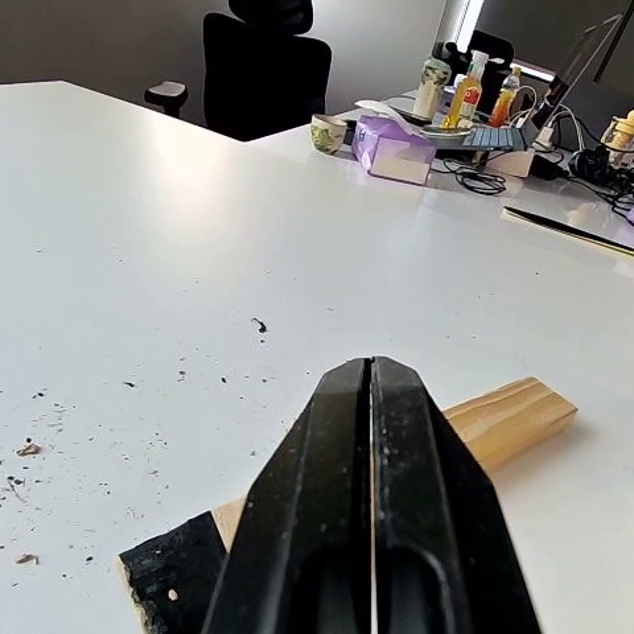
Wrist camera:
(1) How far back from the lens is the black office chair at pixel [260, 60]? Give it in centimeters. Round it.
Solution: 146 centimeters or so.
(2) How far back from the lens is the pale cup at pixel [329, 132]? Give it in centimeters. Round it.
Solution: 60 centimeters or so.
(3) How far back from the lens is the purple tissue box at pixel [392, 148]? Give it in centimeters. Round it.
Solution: 58 centimeters or so.
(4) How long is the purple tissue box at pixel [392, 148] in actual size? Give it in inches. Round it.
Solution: Around 5 inches, longest side.
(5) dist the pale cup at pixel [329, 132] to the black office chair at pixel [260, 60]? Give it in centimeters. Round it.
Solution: Roughly 116 centimeters in a straight line.
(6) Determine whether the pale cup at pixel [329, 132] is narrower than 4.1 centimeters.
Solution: No
